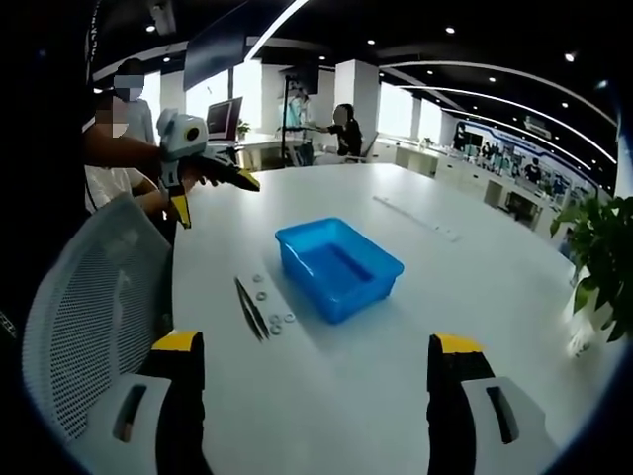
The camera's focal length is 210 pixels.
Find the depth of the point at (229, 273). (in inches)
Around 12.3 inches

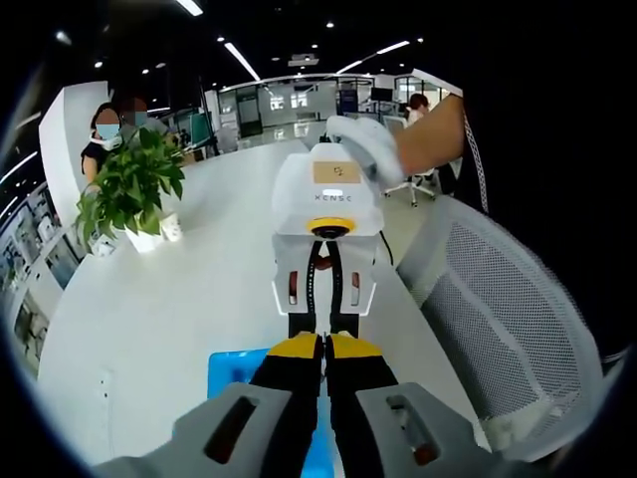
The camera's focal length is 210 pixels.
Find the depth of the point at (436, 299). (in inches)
Around 12.2 inches

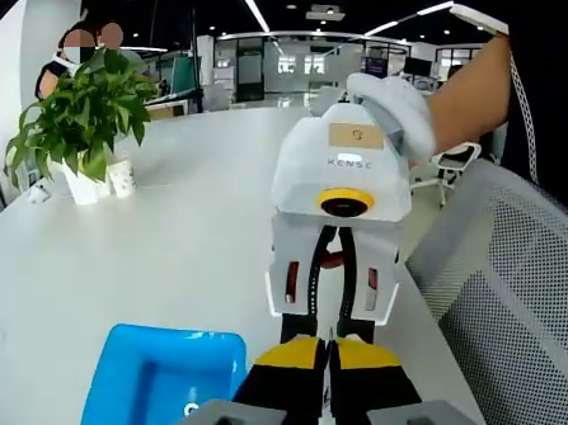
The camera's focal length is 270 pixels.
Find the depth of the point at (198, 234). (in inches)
Around 15.4 inches

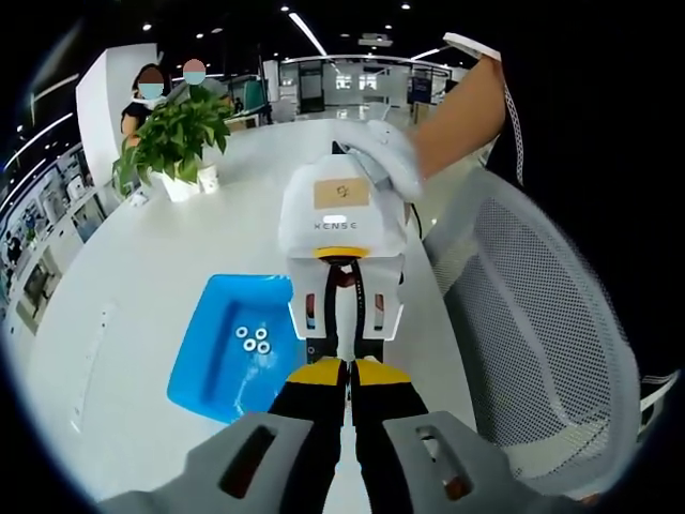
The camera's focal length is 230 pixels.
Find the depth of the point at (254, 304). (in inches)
Around 10.7 inches

